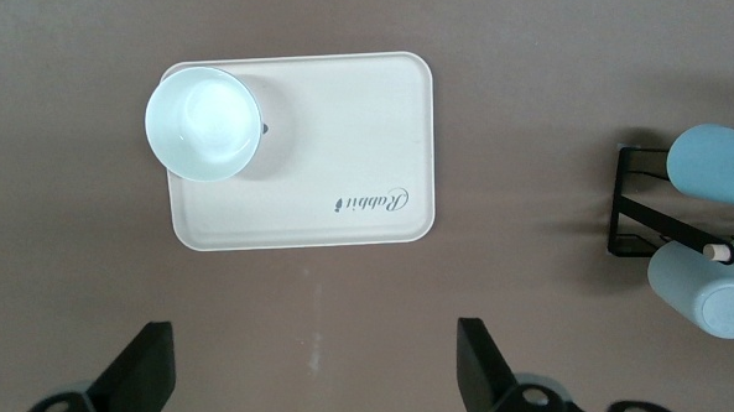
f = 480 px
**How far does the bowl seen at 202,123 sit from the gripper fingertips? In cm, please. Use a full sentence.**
Measured at the fingertips, my distance to the bowl seen at 202,123 is 41.4 centimeters.

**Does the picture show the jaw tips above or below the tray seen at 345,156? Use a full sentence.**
In the picture, the jaw tips are below the tray seen at 345,156.

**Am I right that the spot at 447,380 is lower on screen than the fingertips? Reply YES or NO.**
YES.

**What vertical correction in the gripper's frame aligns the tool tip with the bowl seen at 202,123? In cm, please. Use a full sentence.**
For the arm to point straight at the bowl seen at 202,123, its up/down shift in the end effector's frame is 5.7 centimeters up.

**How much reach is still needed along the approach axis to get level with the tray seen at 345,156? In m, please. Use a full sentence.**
To be level with the tray seen at 345,156, the gripper must still advance 0.398 meters.

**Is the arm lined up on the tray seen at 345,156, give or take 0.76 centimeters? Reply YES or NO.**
NO.

